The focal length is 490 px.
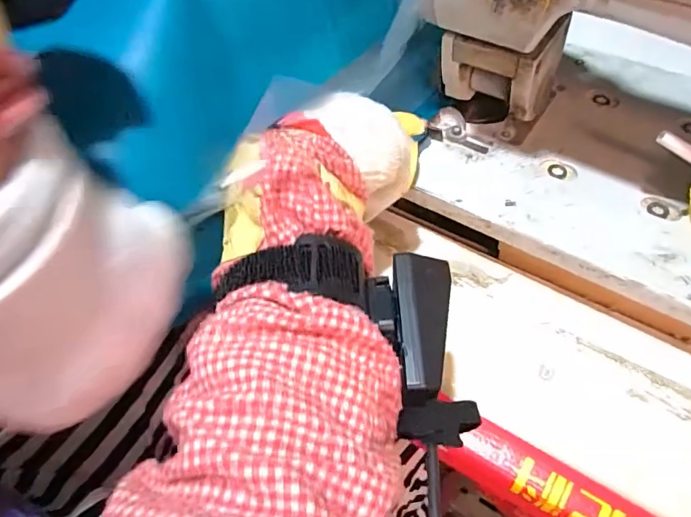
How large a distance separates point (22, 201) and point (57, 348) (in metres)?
0.045

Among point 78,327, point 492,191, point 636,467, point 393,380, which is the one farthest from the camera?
point 492,191

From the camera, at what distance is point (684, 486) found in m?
0.270

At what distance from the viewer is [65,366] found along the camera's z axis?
15.8 cm

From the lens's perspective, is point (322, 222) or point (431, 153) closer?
point (322, 222)

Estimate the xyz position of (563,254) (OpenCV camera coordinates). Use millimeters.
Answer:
(148, -3, 317)

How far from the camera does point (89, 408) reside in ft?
0.576

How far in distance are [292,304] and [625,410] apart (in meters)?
0.244

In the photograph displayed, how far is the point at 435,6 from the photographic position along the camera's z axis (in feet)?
1.045

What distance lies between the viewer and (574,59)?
432mm

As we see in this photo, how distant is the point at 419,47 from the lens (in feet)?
1.346

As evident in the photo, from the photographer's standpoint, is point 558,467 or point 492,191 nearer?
point 558,467

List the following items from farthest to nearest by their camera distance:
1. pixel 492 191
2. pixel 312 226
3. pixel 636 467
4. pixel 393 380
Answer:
pixel 492 191 → pixel 636 467 → pixel 312 226 → pixel 393 380

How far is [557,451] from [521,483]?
29mm

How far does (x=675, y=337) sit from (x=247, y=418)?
310 millimetres

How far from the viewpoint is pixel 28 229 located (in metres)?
0.135

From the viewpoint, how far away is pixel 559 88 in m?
0.410

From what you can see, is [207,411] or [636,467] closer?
[207,411]

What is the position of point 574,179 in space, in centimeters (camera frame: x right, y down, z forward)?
(17.2, -5.9, 34.9)

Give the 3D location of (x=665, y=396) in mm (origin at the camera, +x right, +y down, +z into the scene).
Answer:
(210, 91, 302)

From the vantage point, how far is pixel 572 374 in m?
0.320

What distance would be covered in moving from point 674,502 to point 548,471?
0.236 ft

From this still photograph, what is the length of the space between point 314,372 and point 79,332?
7.3cm
